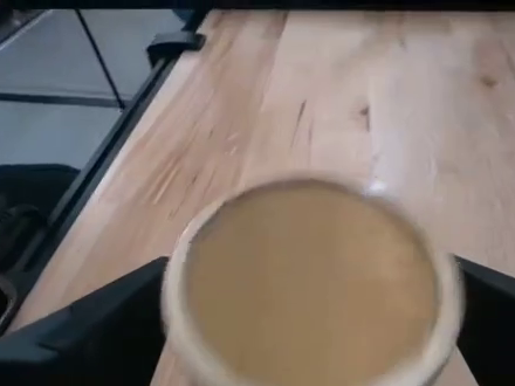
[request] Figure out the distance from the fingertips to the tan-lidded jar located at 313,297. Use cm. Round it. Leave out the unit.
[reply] 2
